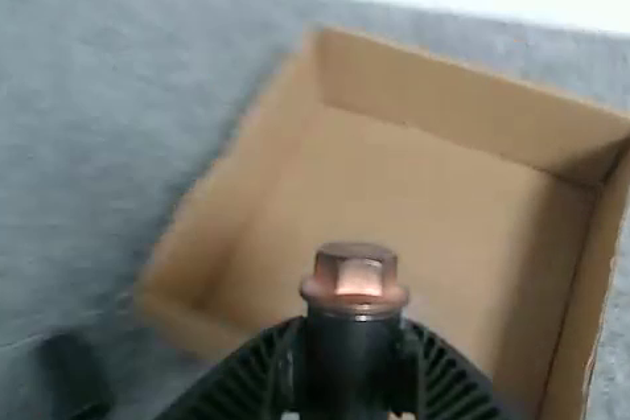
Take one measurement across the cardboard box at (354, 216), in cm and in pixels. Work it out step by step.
Actual size ~ 16.2 cm
Edge pixels: (207, 174), (606, 288)
Size in the image = sqrt((606 - 207)**2 + (288 - 174)**2) = 415 px
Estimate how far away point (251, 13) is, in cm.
36.1
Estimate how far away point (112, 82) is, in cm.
32.7
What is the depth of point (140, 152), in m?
0.302
